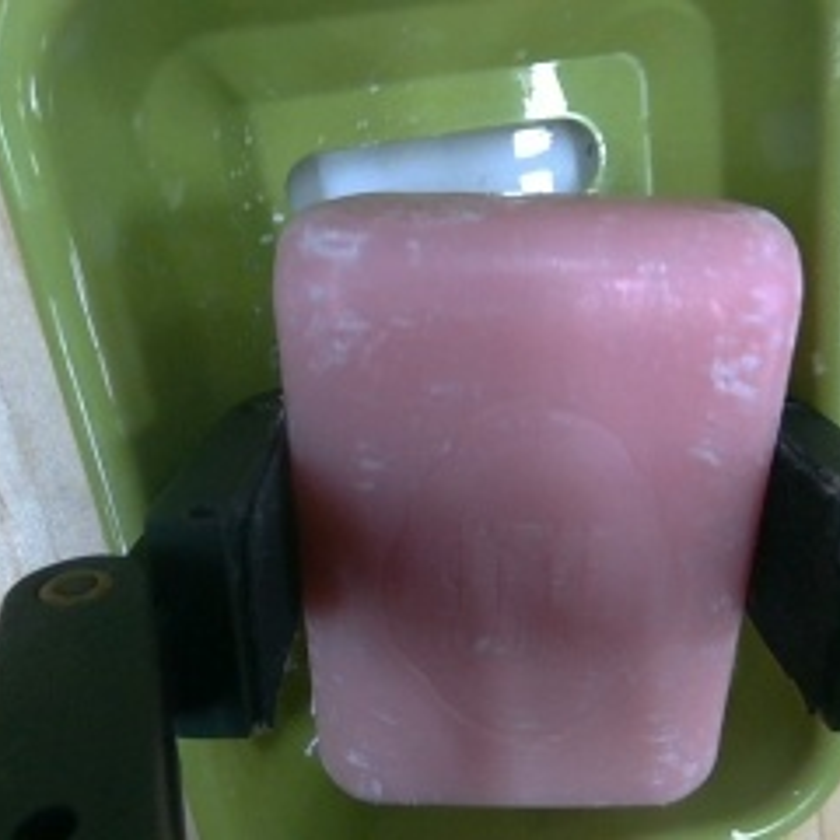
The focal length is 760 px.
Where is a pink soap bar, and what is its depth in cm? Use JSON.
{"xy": [537, 341], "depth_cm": 6.5}
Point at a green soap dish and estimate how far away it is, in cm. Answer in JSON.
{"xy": [159, 103], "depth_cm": 8.7}
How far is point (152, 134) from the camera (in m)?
0.087
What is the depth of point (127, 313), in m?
0.084
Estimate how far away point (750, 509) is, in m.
0.074
